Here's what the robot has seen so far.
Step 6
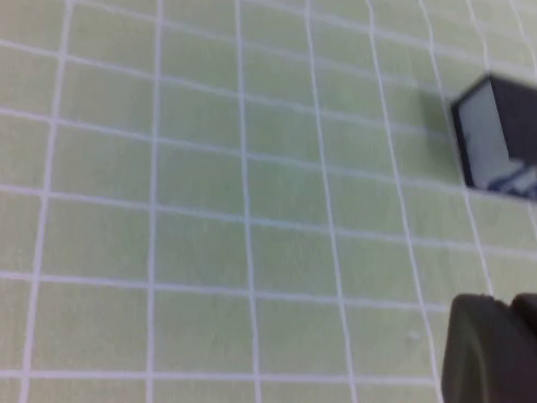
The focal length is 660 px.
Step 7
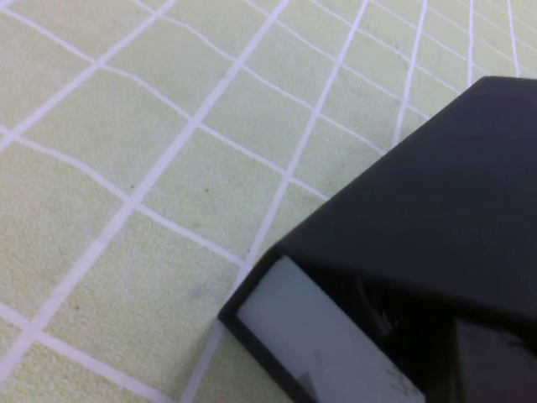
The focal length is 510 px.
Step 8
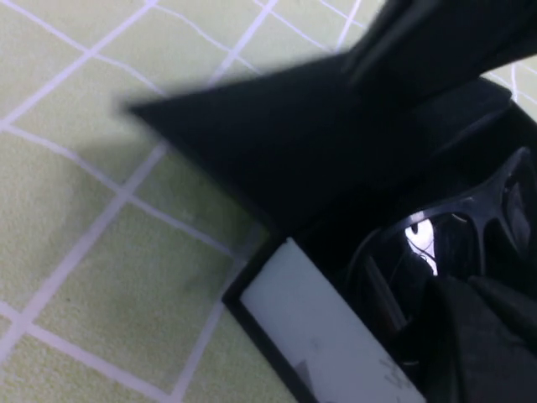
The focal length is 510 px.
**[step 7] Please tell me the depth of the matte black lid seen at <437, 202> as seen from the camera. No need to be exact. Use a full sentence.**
The distance from the camera to the matte black lid seen at <437, 202> is 127 millimetres.

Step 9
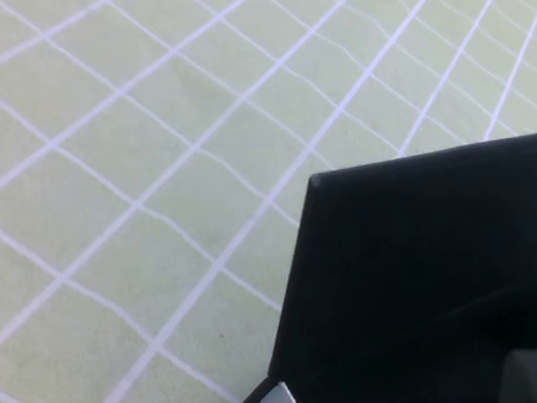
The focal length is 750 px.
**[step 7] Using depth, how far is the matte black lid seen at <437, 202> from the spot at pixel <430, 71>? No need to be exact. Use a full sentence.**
The direct distance between the matte black lid seen at <437, 202> and the spot at pixel <430, 71> works out to 185 millimetres.

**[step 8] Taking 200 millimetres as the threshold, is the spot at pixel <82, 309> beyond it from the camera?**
no

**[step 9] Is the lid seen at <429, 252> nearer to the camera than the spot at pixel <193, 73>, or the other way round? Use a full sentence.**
Between the spot at pixel <193, 73> and the lid seen at <429, 252>, the one closer to the camera is the lid seen at <429, 252>.

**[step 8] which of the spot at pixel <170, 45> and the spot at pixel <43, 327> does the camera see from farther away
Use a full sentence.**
For the spot at pixel <170, 45> versus the spot at pixel <43, 327>, the deeper object is the spot at pixel <170, 45>.

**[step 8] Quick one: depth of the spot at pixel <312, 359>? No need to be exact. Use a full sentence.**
The spot at pixel <312, 359> has a depth from the camera of 131 millimetres.

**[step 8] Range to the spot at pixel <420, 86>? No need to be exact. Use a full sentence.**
The range from the camera to the spot at pixel <420, 86> is 155 millimetres.

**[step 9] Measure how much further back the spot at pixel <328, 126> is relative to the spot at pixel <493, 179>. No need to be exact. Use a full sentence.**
Taking the spot at pixel <493, 179> as the reference, the spot at pixel <328, 126> is farther away by 124 millimetres.

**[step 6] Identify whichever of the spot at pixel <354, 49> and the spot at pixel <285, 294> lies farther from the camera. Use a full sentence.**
Seen from the camera, of the spot at pixel <354, 49> and the spot at pixel <285, 294> the further one is the spot at pixel <354, 49>.

